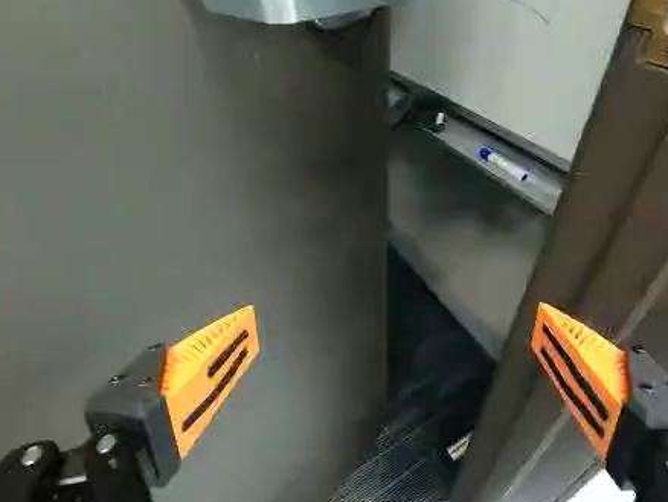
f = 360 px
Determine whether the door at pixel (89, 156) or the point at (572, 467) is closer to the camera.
The door at pixel (89, 156)
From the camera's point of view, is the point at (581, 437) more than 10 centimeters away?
Yes
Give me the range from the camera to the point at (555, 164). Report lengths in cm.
59.5 centimeters
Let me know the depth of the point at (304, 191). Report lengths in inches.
15.1 inches
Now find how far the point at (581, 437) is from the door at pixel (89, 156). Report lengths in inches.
18.2 inches
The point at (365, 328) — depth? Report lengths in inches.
25.0 inches
